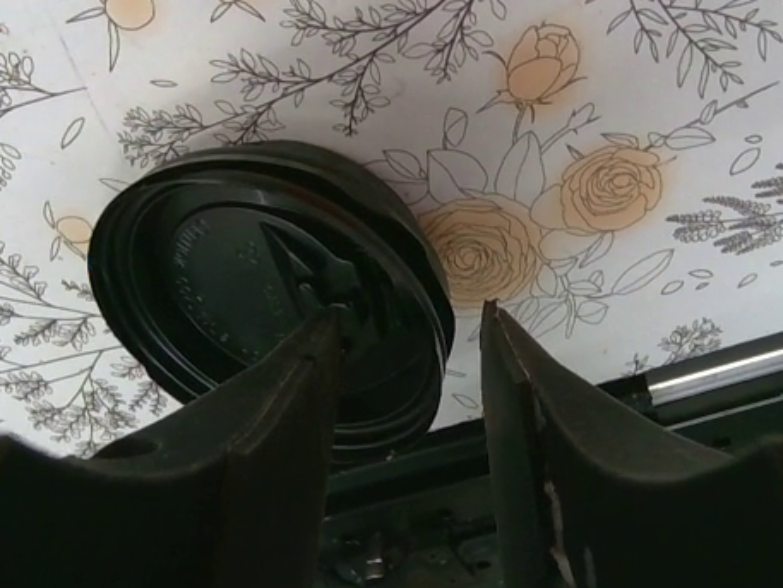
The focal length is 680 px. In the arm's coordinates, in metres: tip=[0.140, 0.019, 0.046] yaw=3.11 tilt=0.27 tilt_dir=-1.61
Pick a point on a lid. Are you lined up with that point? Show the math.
Lid: pixel (232, 244)
Where the gripper would land: (411, 305)
Gap right in the picture: about -0.043 m
Gap up in the picture: about 0.007 m
Picture right, in the arm's axes = (cos(yaw), sin(yaw)) = (cos(3.11), sin(3.11)) = (-1.000, 0.032)
Picture up, in the arm's axes = (-sin(yaw), cos(yaw)) = (-0.032, -1.000)
Move = gap right * picture right + gap up * picture up = -0.043 * (-1.000, 0.032) + 0.007 * (-0.032, -1.000) = (0.043, -0.008) m
Goal = tip + move = (0.140, 0.019) + (0.043, -0.008) = (0.183, 0.011) m
Distance to move = sqrt(0.043^2 + (-0.008)^2) = 0.044 m
Lined up (within 0.02 m)? 0.044 >= 0.02, so no
